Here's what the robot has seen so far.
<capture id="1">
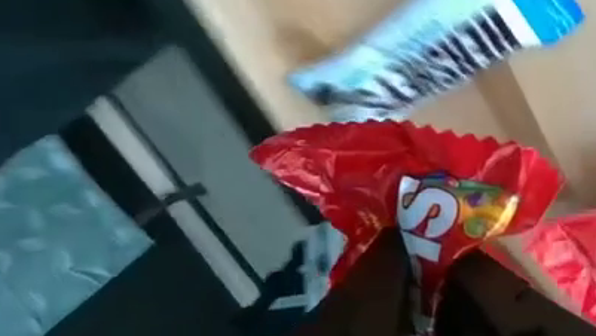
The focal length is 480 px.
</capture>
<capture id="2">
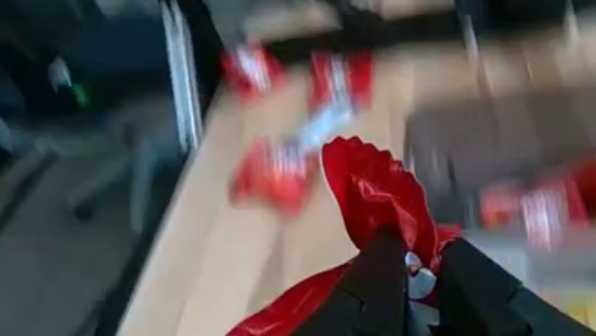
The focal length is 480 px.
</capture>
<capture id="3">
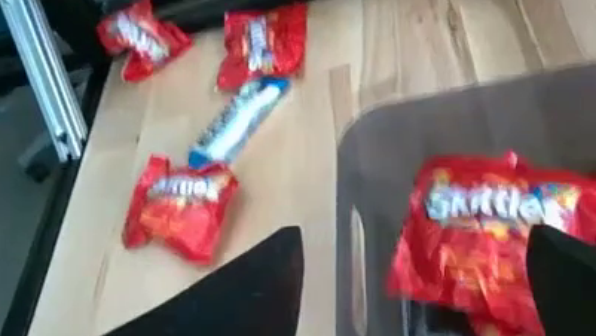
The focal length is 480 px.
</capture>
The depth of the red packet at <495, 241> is nineteen centimetres.
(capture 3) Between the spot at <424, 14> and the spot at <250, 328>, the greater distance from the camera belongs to the spot at <424, 14>.
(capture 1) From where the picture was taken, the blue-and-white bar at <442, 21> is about twelve centimetres away.
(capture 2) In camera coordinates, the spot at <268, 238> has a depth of forty-two centimetres.
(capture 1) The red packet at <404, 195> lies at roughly nine centimetres from the camera.
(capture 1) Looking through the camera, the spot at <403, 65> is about fourteen centimetres away.
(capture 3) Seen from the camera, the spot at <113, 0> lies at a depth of forty-seven centimetres.
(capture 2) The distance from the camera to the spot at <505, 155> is thirty-seven centimetres.
